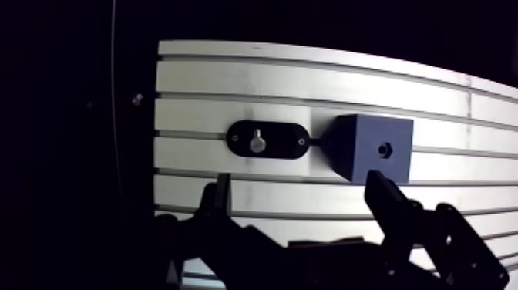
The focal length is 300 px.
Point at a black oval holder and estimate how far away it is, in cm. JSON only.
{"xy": [285, 141], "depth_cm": 36.1}
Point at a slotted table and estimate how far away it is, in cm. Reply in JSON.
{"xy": [201, 116], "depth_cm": 37.1}
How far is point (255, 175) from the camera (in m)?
0.381
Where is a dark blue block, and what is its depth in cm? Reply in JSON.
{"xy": [371, 146], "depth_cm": 30.3}
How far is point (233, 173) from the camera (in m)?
0.383
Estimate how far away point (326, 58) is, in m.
0.364
